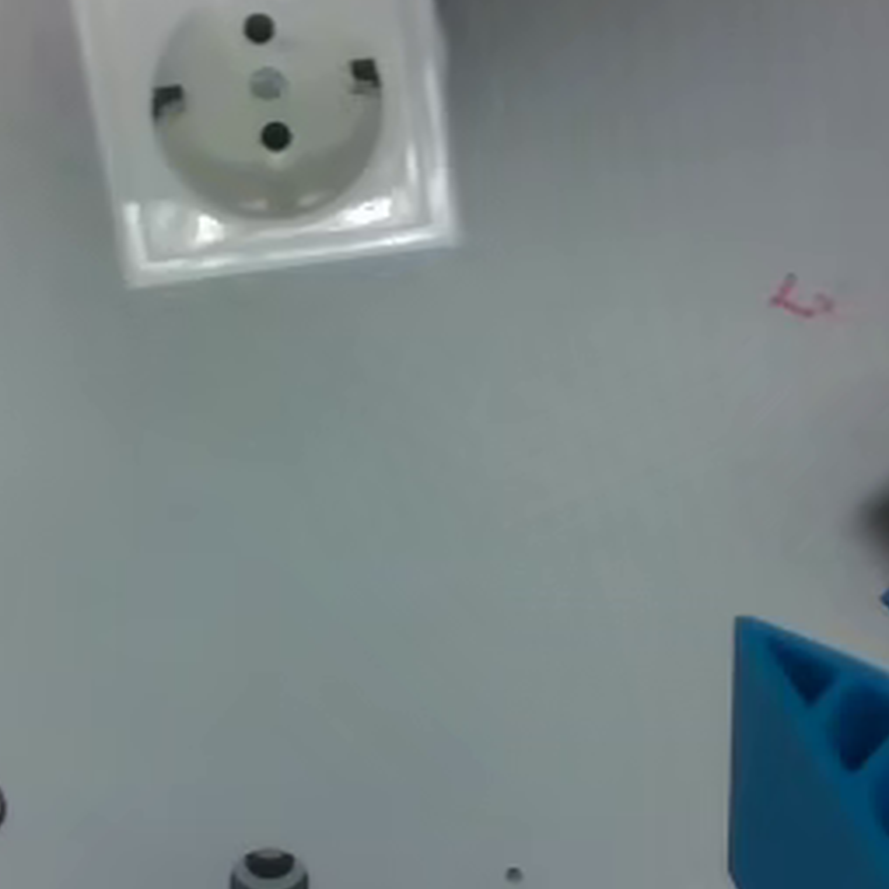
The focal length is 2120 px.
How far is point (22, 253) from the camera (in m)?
0.421
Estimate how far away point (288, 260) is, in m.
0.374
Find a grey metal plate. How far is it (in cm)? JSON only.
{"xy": [362, 565], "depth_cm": 44.8}
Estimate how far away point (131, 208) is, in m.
0.370
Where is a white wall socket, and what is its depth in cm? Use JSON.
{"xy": [260, 40], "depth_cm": 37.1}
